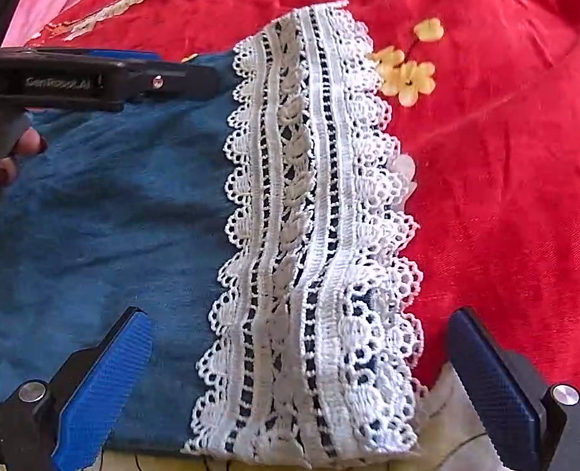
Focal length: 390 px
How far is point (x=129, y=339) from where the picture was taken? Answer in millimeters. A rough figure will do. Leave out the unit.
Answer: 100
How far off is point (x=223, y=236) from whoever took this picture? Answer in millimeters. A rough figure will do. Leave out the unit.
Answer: 156
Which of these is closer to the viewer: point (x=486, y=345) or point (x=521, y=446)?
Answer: point (x=521, y=446)
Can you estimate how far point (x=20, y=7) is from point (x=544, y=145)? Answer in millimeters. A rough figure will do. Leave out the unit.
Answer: 1011
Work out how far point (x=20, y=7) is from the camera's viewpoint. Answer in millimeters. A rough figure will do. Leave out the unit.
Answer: 628
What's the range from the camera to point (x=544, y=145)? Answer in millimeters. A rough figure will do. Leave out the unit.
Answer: 130
